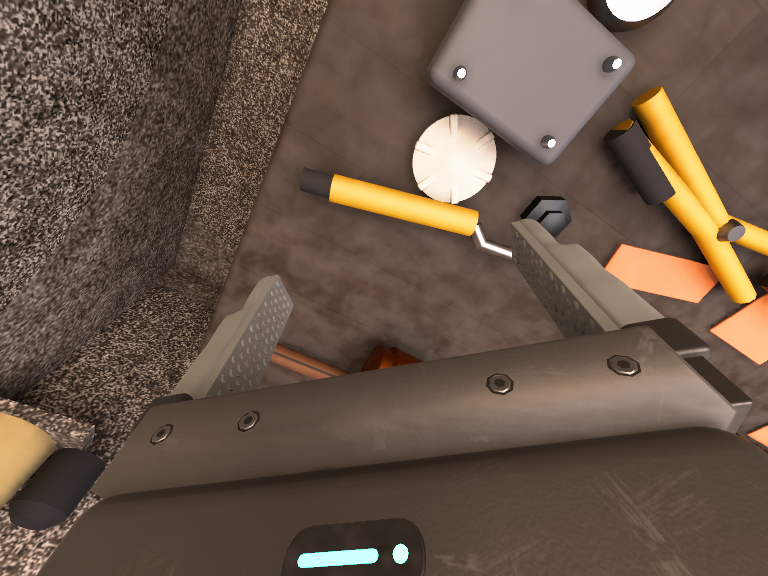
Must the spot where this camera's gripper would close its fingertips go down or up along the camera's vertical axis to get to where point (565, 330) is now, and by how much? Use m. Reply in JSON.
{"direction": "down", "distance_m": 0.024}

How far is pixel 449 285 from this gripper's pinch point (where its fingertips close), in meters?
0.256

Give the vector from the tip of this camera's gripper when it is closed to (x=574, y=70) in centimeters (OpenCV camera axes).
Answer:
(13.6, -15.0, 8.0)

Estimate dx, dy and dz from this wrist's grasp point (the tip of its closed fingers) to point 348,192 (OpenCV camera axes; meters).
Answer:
(-0.039, -0.084, 0.156)

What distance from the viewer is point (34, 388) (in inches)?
32.06

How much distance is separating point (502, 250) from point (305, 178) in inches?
8.54

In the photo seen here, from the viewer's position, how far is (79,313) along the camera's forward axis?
2.791 feet

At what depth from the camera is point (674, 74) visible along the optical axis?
272 millimetres

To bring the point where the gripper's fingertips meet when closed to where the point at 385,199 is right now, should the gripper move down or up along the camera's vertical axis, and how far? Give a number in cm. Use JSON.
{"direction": "up", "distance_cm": 7.8}

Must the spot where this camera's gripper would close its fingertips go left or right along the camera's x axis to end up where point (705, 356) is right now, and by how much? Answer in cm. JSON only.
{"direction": "right", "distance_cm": 6.3}

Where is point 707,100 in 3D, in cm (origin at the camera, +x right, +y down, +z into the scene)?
(29.0, -16.8, 28.2)

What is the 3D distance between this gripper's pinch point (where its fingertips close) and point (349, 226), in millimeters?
217

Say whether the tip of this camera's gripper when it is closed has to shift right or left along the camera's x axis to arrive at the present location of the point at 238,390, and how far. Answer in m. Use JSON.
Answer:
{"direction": "left", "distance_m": 0.054}

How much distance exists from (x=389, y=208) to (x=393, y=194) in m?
0.014

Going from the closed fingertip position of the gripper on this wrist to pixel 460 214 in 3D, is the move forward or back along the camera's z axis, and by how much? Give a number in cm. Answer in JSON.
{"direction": "forward", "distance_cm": 16.8}

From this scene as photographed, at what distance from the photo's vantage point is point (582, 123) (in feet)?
0.824

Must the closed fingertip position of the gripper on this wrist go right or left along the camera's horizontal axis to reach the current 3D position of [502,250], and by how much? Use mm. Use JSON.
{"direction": "right", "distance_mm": 124}

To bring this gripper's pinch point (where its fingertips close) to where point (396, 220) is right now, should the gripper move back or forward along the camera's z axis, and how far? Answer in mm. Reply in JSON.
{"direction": "forward", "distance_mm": 199}

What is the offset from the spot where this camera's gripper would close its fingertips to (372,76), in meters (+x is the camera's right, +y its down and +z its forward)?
(-0.014, -0.178, 0.127)
